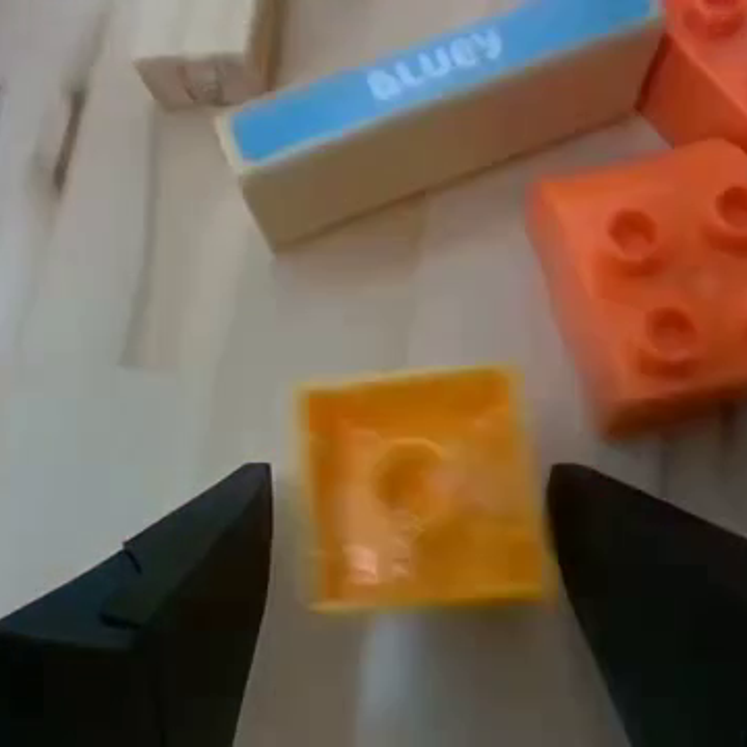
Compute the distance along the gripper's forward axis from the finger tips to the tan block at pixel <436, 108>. Something like 0.022 m.
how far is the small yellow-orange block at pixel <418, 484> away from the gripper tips 0.019 m from the fingertips.
